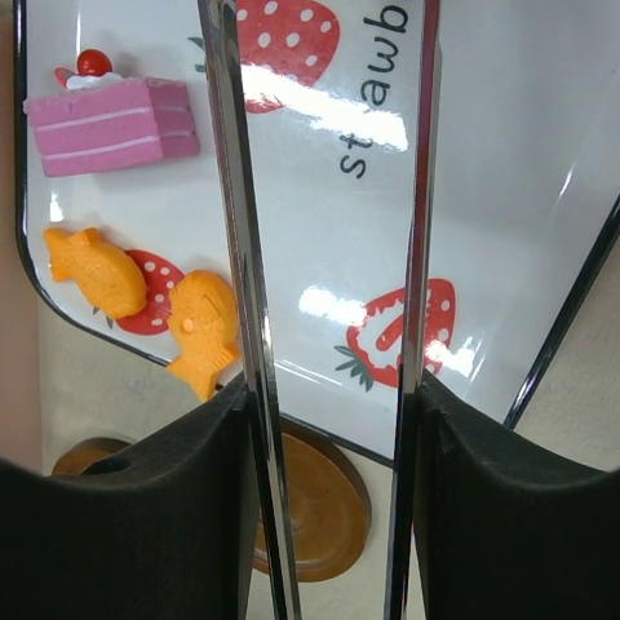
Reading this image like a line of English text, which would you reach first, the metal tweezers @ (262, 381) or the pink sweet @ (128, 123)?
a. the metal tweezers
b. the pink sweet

b.

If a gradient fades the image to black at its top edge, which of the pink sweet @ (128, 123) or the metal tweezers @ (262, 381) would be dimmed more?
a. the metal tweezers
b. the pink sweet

b.

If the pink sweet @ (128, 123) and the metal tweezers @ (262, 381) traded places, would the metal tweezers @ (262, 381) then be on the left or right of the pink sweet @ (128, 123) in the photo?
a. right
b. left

b.

